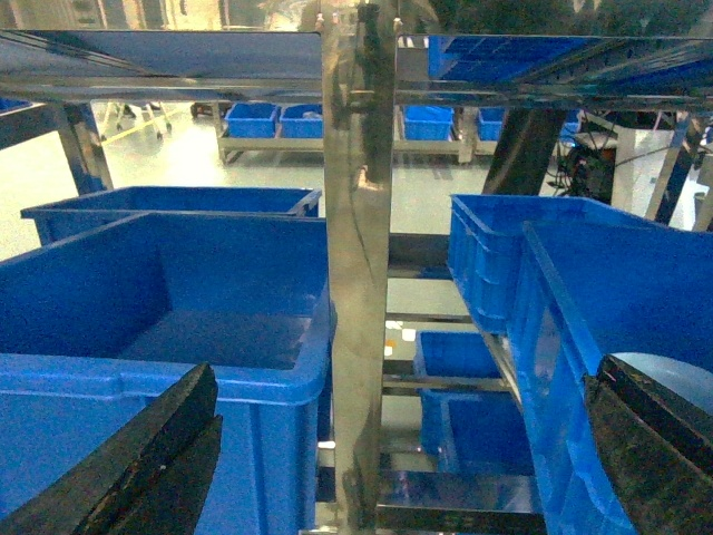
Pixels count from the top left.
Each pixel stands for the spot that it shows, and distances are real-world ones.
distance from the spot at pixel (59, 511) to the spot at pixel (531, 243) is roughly 0.557 meters
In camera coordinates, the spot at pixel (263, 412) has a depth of 0.281 meters.
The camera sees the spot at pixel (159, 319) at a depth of 0.744 meters.
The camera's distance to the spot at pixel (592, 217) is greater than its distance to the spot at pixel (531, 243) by 0.471 meters.
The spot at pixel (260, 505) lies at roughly 0.311 meters from the camera.
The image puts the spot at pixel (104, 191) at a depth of 1.004 meters.
